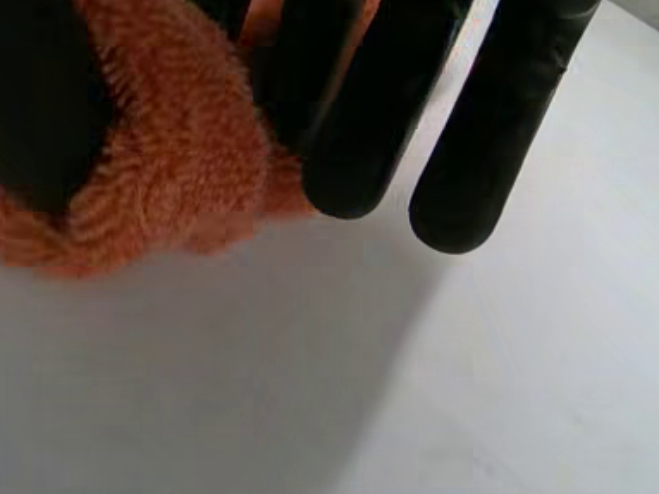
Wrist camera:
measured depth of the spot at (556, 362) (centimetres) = 16.8
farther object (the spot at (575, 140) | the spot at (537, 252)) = spot at (575, 140)
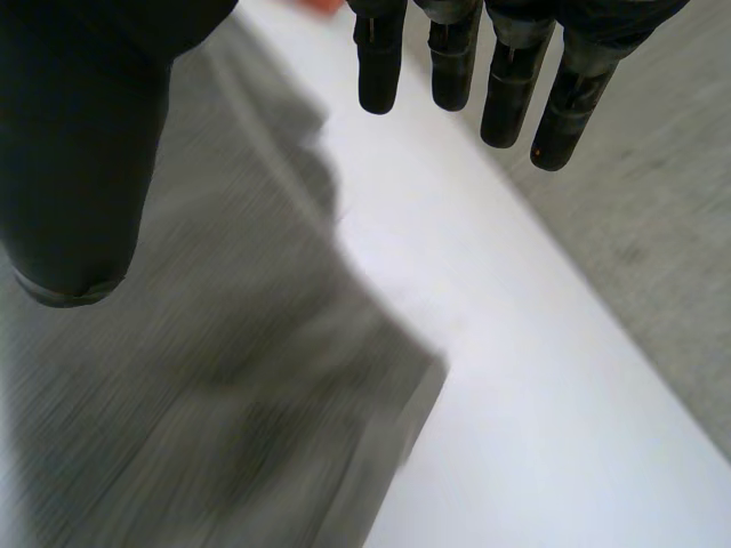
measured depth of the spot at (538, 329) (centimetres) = 48.0
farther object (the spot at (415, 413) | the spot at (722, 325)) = spot at (722, 325)
